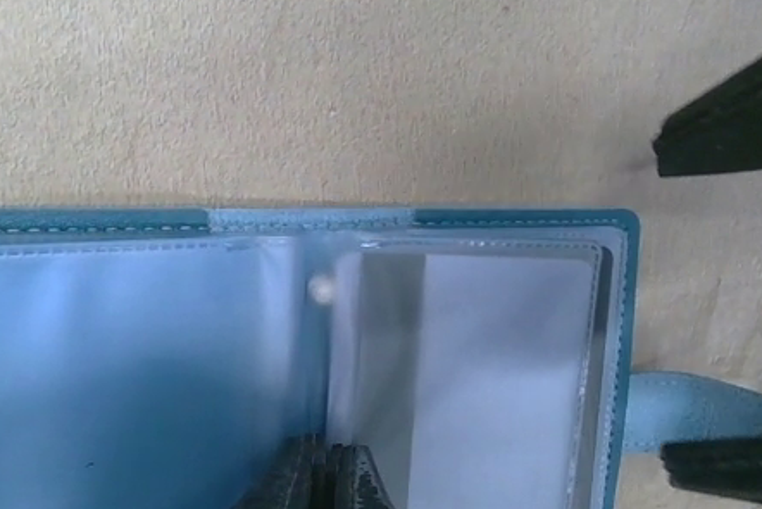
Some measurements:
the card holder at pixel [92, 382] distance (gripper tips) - 4.8 centimeters
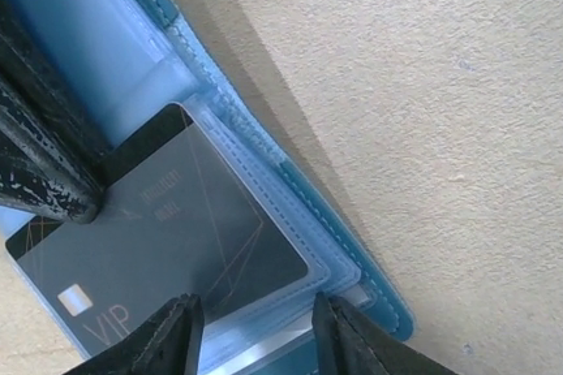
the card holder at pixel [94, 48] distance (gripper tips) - 8.3 centimeters
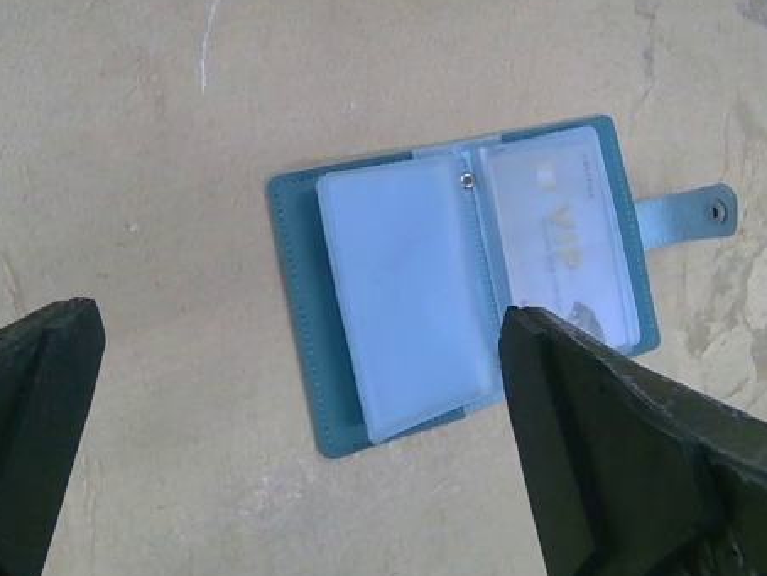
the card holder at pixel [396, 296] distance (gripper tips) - 12.2 centimeters
